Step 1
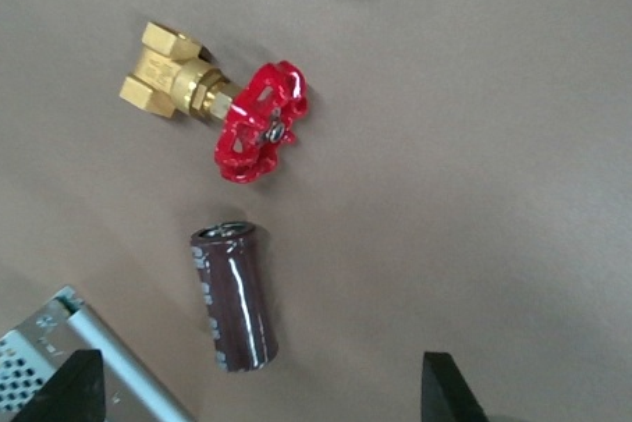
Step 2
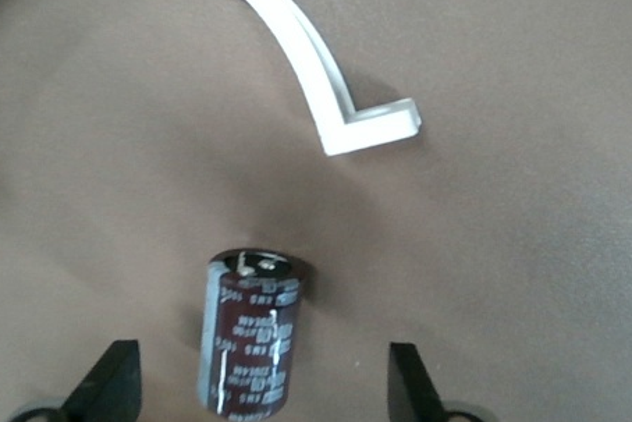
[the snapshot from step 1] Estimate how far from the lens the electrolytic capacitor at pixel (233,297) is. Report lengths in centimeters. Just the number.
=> 23.1
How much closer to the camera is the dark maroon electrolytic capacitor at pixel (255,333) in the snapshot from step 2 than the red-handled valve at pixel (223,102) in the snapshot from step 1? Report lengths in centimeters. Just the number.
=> 5.6
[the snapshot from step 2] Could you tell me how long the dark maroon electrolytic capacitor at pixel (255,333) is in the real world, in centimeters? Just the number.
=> 5.2
